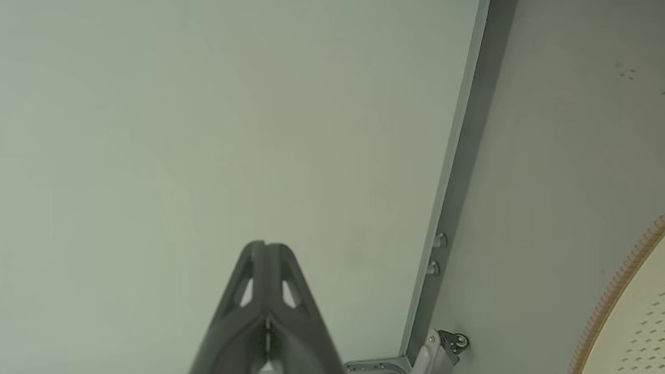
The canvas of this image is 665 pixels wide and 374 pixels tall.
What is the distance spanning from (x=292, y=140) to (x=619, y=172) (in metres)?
0.48

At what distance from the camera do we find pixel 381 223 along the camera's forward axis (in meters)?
0.92

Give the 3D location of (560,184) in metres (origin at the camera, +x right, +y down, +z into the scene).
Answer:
(0.343, -0.002, 0.701)

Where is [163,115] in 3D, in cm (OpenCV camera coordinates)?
(-30.2, -12.9, 70.2)

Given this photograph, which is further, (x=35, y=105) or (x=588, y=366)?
(x=35, y=105)

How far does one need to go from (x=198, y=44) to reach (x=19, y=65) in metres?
0.30

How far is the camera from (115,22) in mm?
621

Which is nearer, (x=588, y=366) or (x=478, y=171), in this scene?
(x=588, y=366)

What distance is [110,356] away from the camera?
3.036 feet

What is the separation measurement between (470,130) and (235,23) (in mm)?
521

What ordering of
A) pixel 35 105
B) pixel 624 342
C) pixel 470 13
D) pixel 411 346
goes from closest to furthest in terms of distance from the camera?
pixel 624 342
pixel 35 105
pixel 470 13
pixel 411 346

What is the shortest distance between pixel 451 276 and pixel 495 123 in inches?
14.78

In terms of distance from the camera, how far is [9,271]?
0.75 metres

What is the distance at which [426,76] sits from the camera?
78.8cm

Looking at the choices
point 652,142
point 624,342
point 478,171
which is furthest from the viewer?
point 478,171

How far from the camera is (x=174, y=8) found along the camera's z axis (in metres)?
0.64

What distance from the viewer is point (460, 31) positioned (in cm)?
76.5

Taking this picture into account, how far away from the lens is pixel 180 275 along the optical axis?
2.830 feet

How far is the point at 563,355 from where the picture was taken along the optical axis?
70.3cm

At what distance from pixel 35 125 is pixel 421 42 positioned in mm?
694

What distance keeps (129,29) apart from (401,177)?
0.58m

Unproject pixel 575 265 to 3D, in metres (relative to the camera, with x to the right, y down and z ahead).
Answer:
(0.359, 0.120, 0.678)
